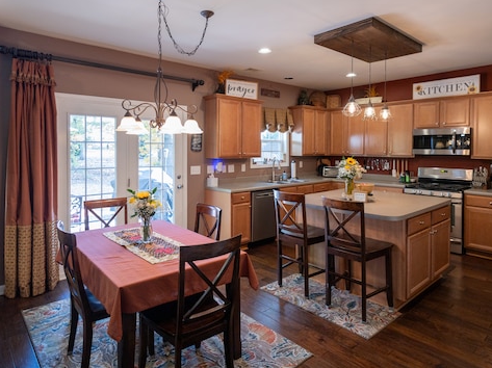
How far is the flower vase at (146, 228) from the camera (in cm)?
253.3
